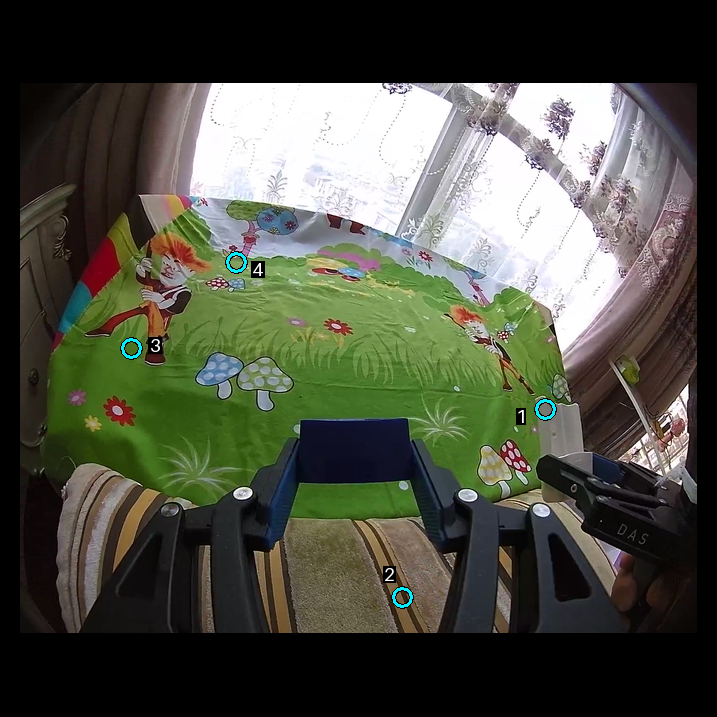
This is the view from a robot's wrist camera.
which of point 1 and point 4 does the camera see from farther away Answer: point 4
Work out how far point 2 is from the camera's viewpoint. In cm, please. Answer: 10.3
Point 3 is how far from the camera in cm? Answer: 21.0
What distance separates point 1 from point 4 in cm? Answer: 49.8
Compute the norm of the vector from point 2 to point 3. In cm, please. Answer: 32.9
